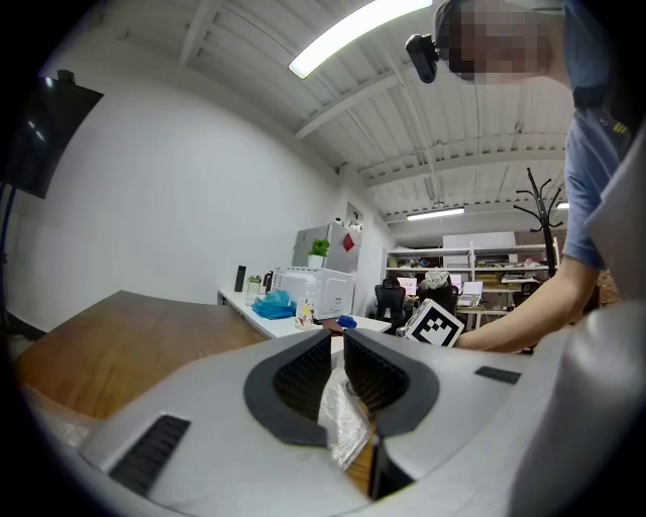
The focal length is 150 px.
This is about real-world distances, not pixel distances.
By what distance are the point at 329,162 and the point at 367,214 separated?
108.7 cm

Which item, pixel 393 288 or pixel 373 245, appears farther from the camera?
pixel 373 245

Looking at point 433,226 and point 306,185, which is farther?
point 433,226

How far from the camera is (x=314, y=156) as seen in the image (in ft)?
6.07

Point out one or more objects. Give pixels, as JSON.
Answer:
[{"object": "bag", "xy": [343, 425]}]

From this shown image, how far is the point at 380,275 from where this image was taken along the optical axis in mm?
3280

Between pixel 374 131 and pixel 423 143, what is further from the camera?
pixel 374 131

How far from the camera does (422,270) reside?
2872 millimetres

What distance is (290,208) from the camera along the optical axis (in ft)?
5.18

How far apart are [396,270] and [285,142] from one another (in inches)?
123.78

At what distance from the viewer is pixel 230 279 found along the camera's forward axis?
1.11m

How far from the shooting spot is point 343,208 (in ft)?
6.83

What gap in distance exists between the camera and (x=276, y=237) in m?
1.46

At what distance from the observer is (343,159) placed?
2155 mm

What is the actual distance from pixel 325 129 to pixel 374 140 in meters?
0.68

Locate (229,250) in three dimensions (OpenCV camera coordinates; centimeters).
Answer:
(-83.7, -2.9, 111.8)

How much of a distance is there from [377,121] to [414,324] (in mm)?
2167

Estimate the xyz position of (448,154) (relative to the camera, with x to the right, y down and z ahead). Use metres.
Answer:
(1.687, -1.435, 1.638)
